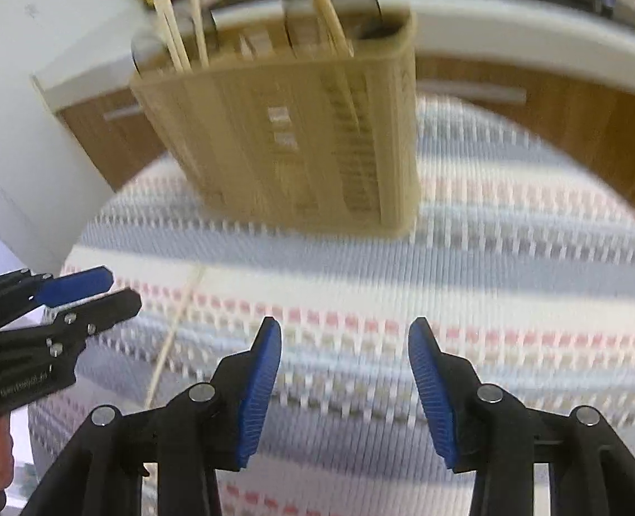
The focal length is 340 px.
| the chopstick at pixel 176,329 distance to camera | 24.6 cm |
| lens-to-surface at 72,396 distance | 23.3 cm |
